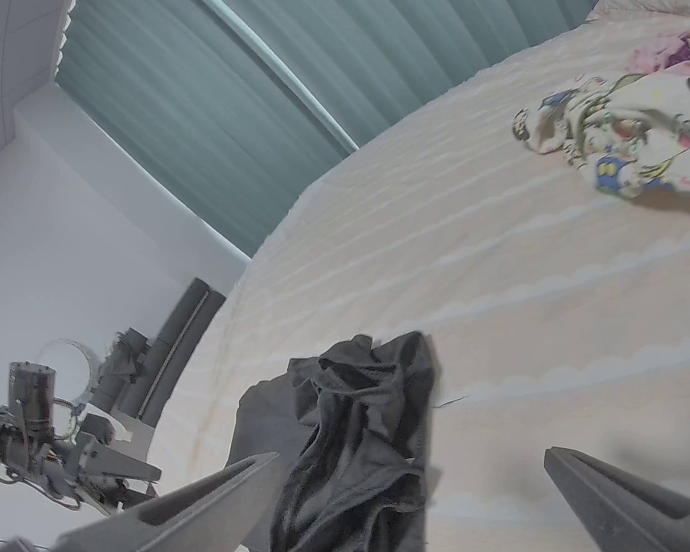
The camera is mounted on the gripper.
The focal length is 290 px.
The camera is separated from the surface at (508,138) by 38 cm.
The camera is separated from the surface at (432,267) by 30 cm.
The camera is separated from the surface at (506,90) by 54 cm.
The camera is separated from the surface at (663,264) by 12 cm.
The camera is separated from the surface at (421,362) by 21 cm.
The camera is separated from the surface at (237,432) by 35 cm.
